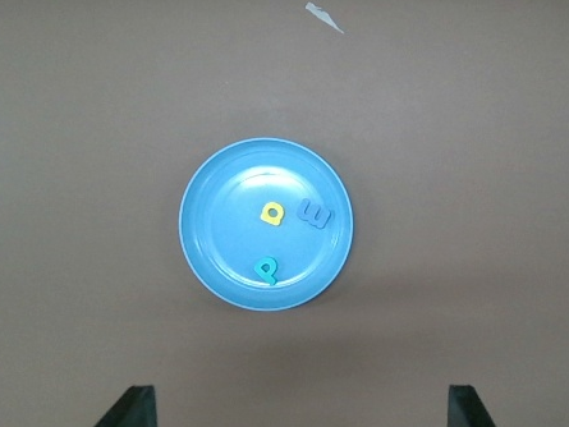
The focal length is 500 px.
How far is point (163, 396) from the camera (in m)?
0.594
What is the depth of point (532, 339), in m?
0.599
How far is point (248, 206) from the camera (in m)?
0.577
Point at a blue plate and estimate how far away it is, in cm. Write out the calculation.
Position in the image: (267, 216)
Edges: (179, 224), (352, 224)
Size in pixels = 352 - 179 = 173 px
Physical size ~ 19.5 cm
Depth = focal length * physical size / size in pixels = 500 * 19.5 / 173 = 56.4 cm
